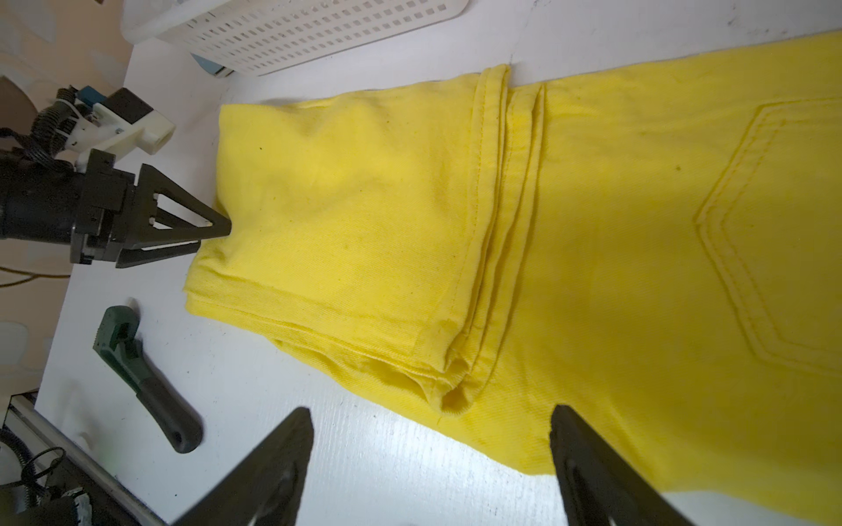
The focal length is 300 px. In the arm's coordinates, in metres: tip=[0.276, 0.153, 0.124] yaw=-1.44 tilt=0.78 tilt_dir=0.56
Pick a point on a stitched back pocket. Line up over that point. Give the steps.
Stitched back pocket: at (774, 228)
Where the gripper would land: (481, 380)
Offset right in the image: about 0.143 m
Offset up in the image: about 0.071 m
Image right, in the arm's axes = (cos(yaw), sin(yaw)) = (cos(-1.44), sin(-1.44)) = (0.130, -0.991)
Image up, in the arm's axes = (-sin(yaw), cos(yaw)) = (0.991, 0.130)
Move = offset right * image right + offset up * image up = 0.143 * (0.130, -0.991) + 0.071 * (0.991, 0.130) = (0.089, -0.132) m
Target = tip + move = (0.276, 0.153) + (0.089, -0.132) = (0.365, 0.021) m
Length of the move = sqrt(0.089^2 + (-0.132)^2) = 0.159 m
Lined up before the move (within 0.02 m)? 0.159 >= 0.02, so no
